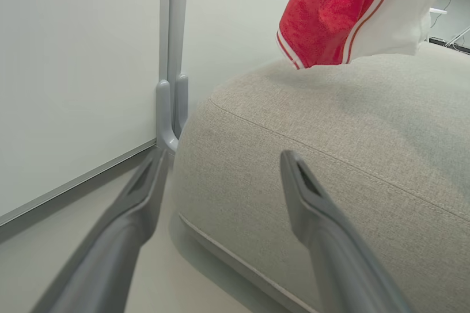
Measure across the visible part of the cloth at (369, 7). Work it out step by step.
Actual size: about 17.5 cm
Edges: (286, 7), (429, 7)
Size in the image = 429 - 286 = 143 px
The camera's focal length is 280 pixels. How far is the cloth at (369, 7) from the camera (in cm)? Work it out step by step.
Distance from the camera = focal length * actual size / size in the image = 280 * 17.5 / 143 = 34.3 cm
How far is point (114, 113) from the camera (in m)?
0.599
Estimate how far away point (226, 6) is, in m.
0.756
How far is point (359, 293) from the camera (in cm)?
6.2
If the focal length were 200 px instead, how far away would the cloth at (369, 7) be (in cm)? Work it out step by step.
Distance from the camera = focal length * actual size / size in the image = 200 * 17.5 / 143 = 24.5 cm
